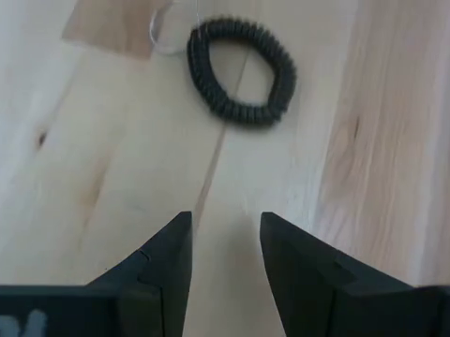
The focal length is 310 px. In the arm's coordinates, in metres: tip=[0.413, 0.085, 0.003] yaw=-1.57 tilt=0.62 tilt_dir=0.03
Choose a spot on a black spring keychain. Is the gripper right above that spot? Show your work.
Black spring keychain: at (239, 31)
Where the gripper would land: (225, 225)
Offset right in the picture ≈ 0.008 m
Offset up in the picture ≈ 0.088 m
Picture right, in the arm's axes = (cos(yaw), sin(yaw)) = (cos(-1.57), sin(-1.57)) = (0.001, -1.000)
Picture up, in the arm's axes = (-sin(yaw), cos(yaw)) = (1.000, 0.001)
Move = offset right * picture right + offset up * picture up = 0.008 * (0.001, -1.000) + 0.088 * (1.000, 0.001) = (0.088, -0.008) m
Target = tip + move = (0.413, 0.085) + (0.088, -0.008) = (0.501, 0.077) m
Length of the move = sqrt(0.088^2 + (-0.008)^2) = 0.088 m
Lined up (within 0.02 m)? 0.088 >= 0.02, so no
